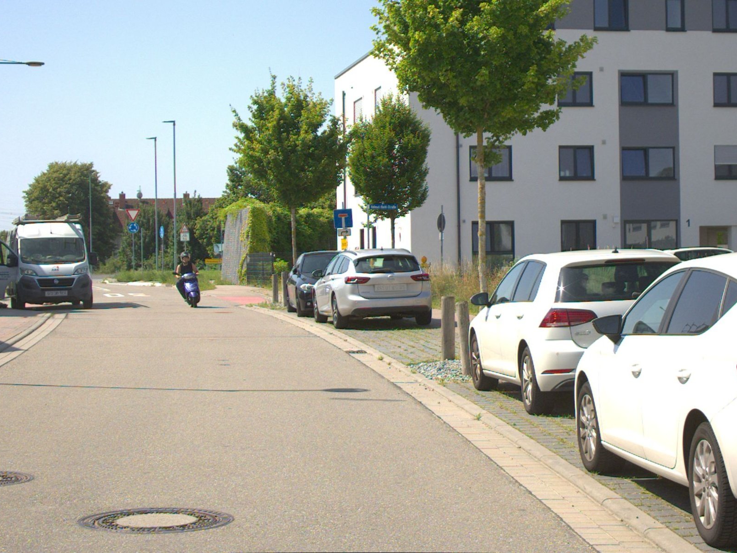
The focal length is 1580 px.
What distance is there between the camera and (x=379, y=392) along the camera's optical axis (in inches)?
668

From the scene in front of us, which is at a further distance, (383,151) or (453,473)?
(383,151)

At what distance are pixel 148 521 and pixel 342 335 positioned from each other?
759 inches

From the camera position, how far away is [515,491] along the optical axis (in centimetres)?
1007

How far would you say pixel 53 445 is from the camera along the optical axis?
12221mm

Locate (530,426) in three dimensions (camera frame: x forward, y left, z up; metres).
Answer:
(13.48, -1.38, -1.27)

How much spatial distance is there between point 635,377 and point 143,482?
3.30 metres

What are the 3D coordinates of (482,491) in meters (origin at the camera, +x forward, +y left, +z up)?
(10.04, -0.72, -1.35)

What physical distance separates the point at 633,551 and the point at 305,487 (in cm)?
261

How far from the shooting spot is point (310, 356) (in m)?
22.8

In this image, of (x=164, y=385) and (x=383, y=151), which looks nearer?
(x=164, y=385)

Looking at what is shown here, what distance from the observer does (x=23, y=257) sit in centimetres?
4313

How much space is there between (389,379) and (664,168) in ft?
146

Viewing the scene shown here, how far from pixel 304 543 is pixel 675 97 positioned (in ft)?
188

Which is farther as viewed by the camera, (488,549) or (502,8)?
(502,8)

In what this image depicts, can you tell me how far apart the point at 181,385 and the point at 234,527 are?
363 inches

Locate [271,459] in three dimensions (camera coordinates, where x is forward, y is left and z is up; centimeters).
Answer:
(1147, 71, -132)

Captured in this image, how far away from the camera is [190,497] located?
9.67 m

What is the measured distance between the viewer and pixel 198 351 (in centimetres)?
2395

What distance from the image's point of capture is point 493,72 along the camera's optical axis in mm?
18878

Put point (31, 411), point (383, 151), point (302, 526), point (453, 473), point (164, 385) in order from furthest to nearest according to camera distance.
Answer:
point (383, 151)
point (164, 385)
point (31, 411)
point (453, 473)
point (302, 526)

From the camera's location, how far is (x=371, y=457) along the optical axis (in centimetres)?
1158

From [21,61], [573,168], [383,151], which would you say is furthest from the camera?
[573,168]
